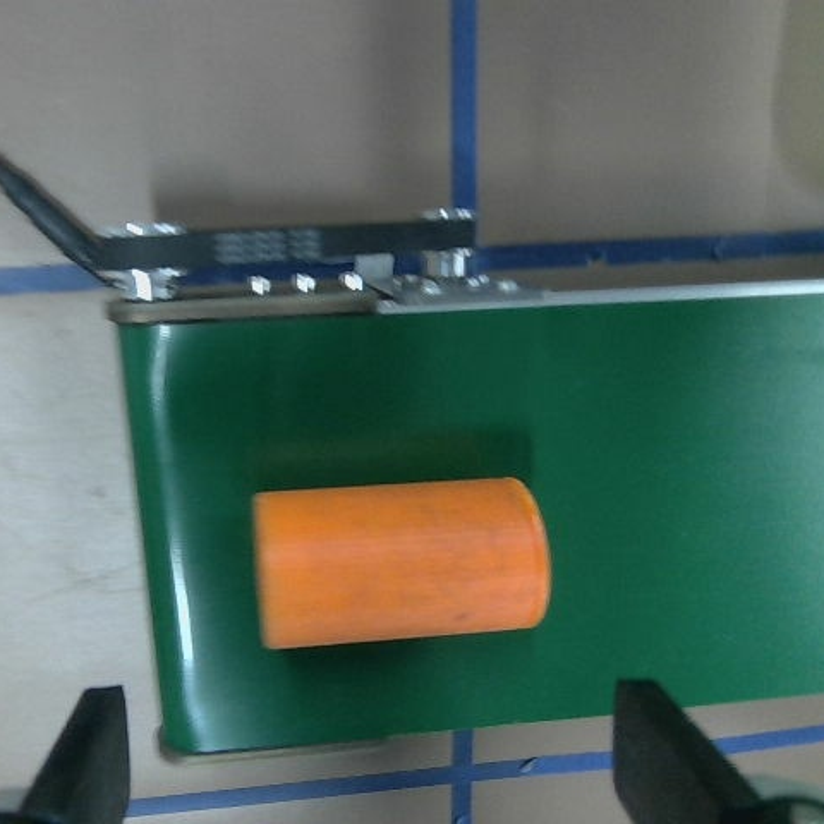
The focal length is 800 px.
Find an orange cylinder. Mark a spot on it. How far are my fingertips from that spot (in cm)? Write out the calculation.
Where the fingertips would meet: pixel (363, 700), depth ≈ 16.0 cm
Orange cylinder: pixel (443, 557), depth ≈ 22.6 cm
Ahead = object depth - fingertip depth = 22.6 - 16.0 = 6.6 cm
Right of the fingertips ≈ 2.8 cm
Down from the fingertips ≈ -1.7 cm
Total distance = sqrt(ahead^2 + right^2 + down^2) = sqrt(6.6^2 + 2.8^2 + (-1.7)^2) = 7.4 cm
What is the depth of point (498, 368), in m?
0.251
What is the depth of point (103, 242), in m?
0.231
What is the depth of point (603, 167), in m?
0.308
